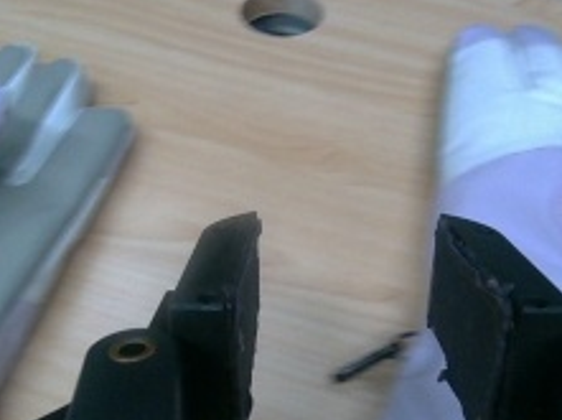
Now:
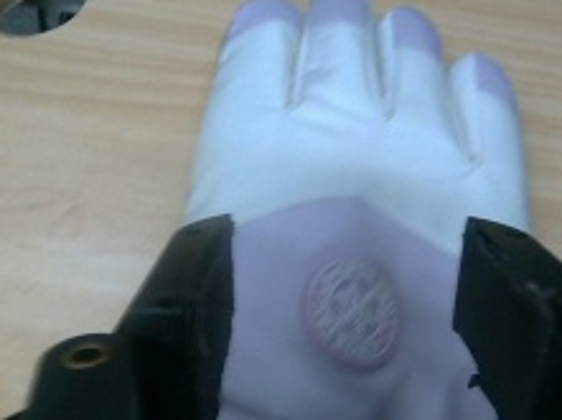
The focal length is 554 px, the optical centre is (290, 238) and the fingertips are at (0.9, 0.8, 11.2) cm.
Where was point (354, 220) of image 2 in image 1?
out of view
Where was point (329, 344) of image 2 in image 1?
out of view
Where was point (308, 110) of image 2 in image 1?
[538, 93]
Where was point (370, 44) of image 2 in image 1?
out of view
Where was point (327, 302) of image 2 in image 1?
out of view
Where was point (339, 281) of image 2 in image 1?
out of view
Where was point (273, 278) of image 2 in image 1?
[531, 188]
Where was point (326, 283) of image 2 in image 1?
out of view
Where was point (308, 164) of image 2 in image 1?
[546, 124]
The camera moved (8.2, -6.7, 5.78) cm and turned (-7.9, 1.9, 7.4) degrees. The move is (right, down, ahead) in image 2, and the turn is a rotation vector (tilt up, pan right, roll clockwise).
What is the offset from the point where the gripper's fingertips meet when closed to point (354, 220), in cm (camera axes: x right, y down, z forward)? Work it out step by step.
In image 1: out of view, so can't triangulate
Depth ≈ 15.0 cm
Right of the camera = (x - centre x) × depth / focal length = (354 - 290) × 15.0 / 554 = 1.7 cm
Down from the camera = (y - centre y) × depth / focal length = (220 - 238) × 15.0 / 554 = -0.5 cm
From the fingertips = (right, down, depth) - fingertips = (1.7, -0.5, 15.0) - (0.9, 0.8, 11.2) = (0.8, -1.3, 3.8) cm
Between the fingers? no
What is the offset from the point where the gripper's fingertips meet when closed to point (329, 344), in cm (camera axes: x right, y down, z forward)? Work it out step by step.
In image 1: out of view, so can't triangulate
Depth ≈ 12.1 cm
Right of the camera = (x - centre x) × depth / focal length = (329 - 290) × 12.1 / 554 = 0.9 cm
Down from the camera = (y - centre y) × depth / focal length = (344 - 238) × 12.1 / 554 = 2.3 cm
From the fingertips = (right, down, depth) - fingertips = (0.9, 2.3, 12.1) - (0.9, 0.8, 11.2) = (0.0, 1.5, 0.9) cm
Between the fingers? maybe
